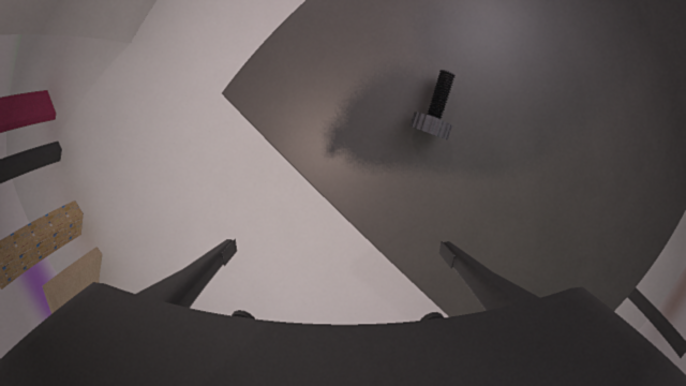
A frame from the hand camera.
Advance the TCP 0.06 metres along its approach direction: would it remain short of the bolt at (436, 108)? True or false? true
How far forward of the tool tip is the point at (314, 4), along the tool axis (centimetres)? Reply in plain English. Moving straight along its axis, the tool tip reaches the level of the point at (314, 4) after 14.1 centimetres.
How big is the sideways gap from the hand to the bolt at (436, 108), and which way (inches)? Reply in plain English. The lateral shift required before the jaws line up with the bolt at (436, 108) is 3.5 inches right.
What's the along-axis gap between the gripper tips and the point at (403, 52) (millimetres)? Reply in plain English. The fingertips would draw level with the point at (403, 52) after a forward move of 137 millimetres.
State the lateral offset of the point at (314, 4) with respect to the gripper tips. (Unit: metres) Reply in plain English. For the fingers to line up with the point at (314, 4), the hand should shift 0.025 metres left.
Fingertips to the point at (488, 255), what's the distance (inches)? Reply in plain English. Right now, the point at (488, 255) is 10.1 inches from the gripper tips.
